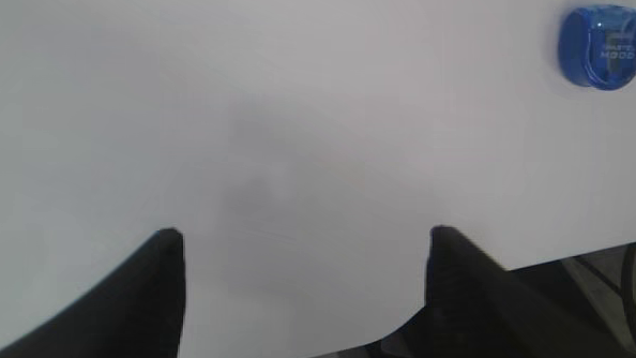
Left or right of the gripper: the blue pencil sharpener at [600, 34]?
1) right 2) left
1
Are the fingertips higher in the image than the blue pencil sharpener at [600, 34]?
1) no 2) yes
1
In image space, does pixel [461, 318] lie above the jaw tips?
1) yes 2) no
2
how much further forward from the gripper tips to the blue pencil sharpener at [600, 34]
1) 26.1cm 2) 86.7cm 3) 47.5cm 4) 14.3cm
4
